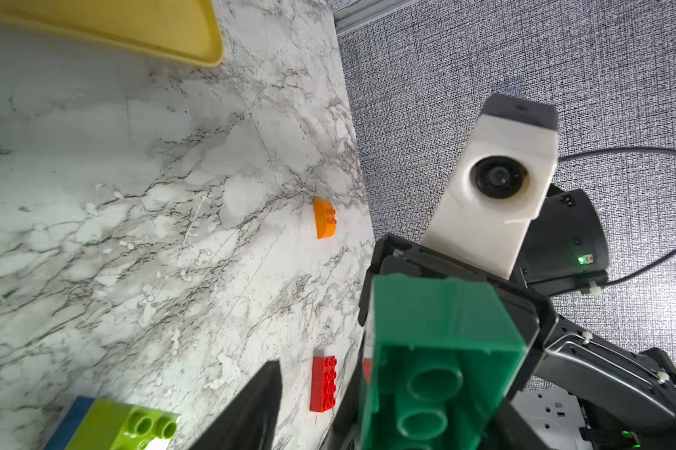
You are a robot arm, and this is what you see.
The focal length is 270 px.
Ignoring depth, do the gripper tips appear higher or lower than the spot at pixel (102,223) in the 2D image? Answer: lower
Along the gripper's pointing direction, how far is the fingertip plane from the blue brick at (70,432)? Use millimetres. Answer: 22
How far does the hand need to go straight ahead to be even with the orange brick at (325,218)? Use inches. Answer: 12.6
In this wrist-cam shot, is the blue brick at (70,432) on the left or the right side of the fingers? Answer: left
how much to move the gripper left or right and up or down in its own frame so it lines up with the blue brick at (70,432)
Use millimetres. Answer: left by 163; down by 77
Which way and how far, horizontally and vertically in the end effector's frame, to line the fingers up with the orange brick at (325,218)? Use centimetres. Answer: left by 6.2; down by 10.5
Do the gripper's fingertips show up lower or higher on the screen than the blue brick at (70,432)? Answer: higher
